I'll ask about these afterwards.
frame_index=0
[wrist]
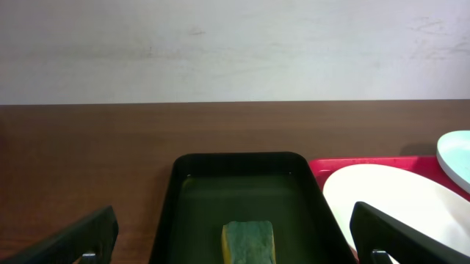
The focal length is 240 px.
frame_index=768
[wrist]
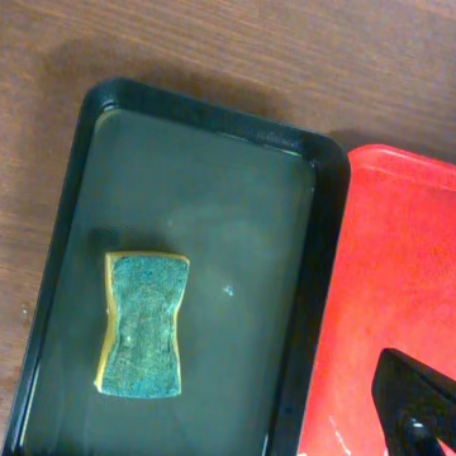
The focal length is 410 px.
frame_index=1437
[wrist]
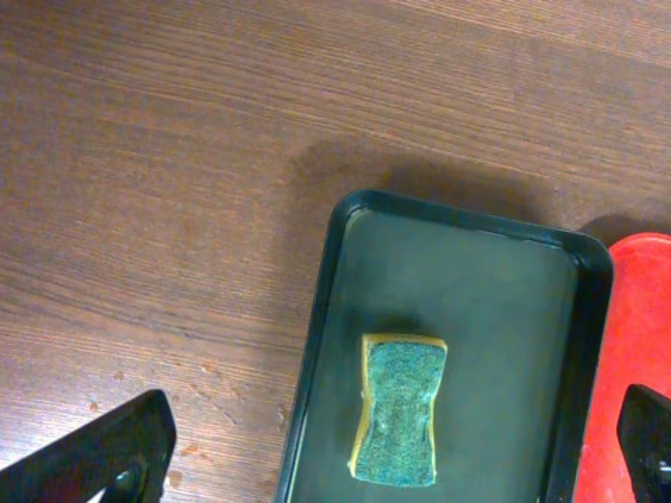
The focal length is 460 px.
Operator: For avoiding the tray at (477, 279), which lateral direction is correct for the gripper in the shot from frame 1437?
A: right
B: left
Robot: B: left
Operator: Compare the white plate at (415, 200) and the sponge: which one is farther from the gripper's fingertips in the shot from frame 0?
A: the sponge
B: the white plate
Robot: B: the white plate
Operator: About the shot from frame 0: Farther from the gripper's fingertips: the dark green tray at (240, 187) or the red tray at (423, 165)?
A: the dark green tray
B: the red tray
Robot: B: the red tray
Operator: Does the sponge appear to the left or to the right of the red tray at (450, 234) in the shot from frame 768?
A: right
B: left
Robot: B: left
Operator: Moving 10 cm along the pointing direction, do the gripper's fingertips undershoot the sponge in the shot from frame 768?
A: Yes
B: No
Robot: A: Yes
